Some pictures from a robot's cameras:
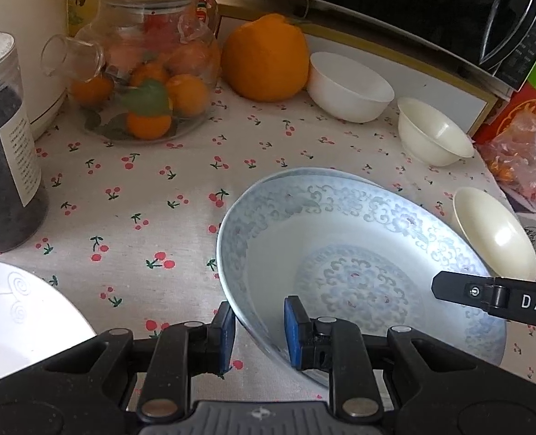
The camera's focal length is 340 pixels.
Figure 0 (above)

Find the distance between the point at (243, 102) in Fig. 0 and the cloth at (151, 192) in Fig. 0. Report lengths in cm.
I get 16.2 centimeters.

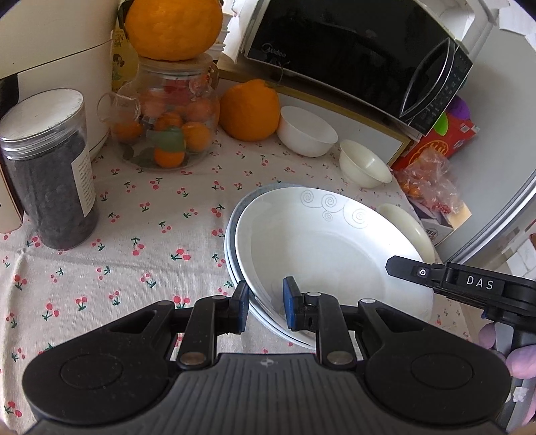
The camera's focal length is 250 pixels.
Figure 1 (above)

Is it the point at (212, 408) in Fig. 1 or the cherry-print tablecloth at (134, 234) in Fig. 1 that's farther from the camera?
The cherry-print tablecloth at (134, 234) in Fig. 1 is more distant.

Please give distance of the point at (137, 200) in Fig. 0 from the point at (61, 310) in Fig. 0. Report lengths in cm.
It comes to 10.4 centimeters.

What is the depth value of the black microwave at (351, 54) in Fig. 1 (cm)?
31.8 centimeters from the camera.

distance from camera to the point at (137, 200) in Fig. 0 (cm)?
The point at (137, 200) in Fig. 0 sits about 22.3 centimeters away.

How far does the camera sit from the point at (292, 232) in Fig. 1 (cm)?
The point at (292, 232) in Fig. 1 sits about 21.1 centimeters away.

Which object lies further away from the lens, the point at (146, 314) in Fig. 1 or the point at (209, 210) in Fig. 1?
The point at (209, 210) in Fig. 1 is more distant.

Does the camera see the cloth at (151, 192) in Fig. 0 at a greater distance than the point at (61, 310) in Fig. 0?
yes

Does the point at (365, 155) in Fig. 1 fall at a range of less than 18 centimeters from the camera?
no

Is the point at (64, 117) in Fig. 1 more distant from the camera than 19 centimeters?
no

